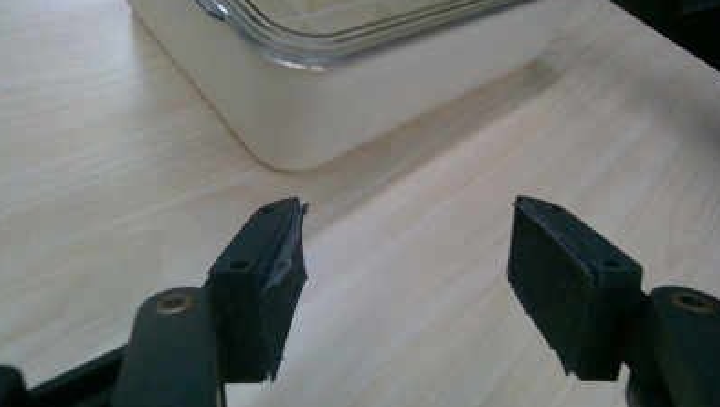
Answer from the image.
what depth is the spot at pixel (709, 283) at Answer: 24.2 cm.
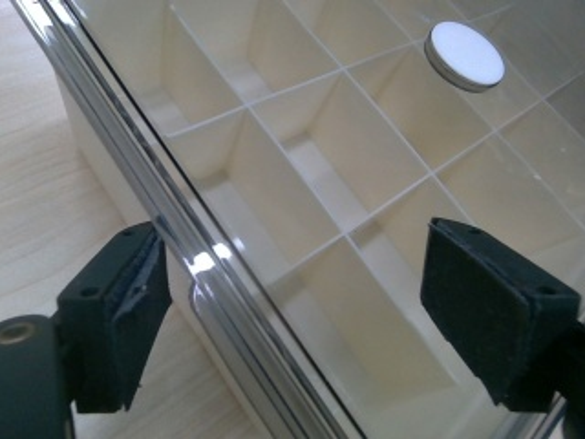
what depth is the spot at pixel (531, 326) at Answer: 6.9 cm.
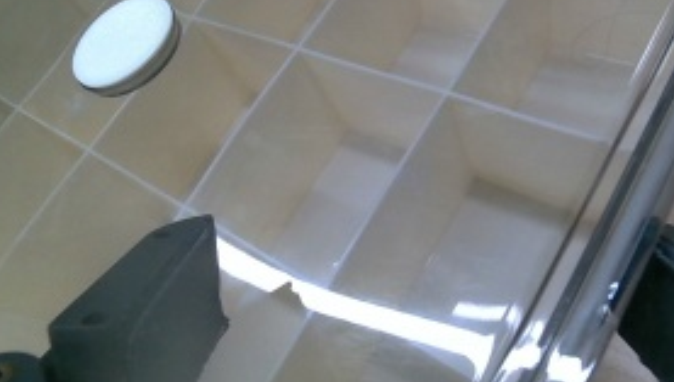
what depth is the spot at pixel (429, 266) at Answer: 17.4 cm.
